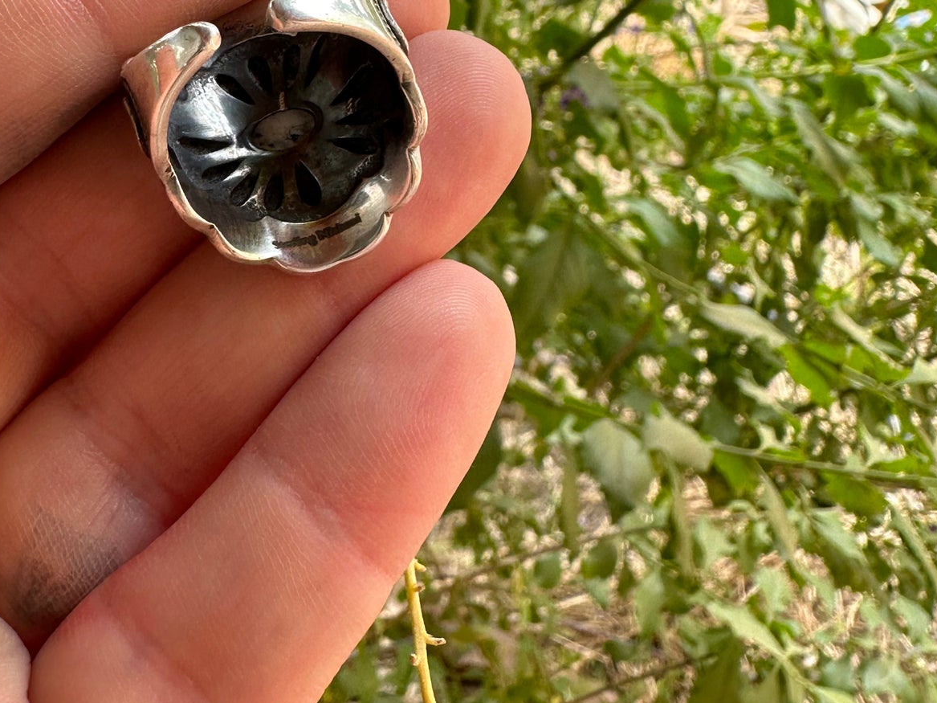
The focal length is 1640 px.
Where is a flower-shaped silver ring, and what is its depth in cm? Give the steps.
Location: (283, 124)
Opposite edges: (138, 133), (423, 115)
Apparent span = sqrt((423 - 138)**2 + (133 - 115)**2) = 286 px
True span ~ 2.4 cm
Distance = focal length * true span / apparent span = 1640 * 2.4 / 286 = 13.8 cm
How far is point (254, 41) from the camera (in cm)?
13.8
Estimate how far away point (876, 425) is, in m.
0.194
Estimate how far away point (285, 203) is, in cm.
14.1
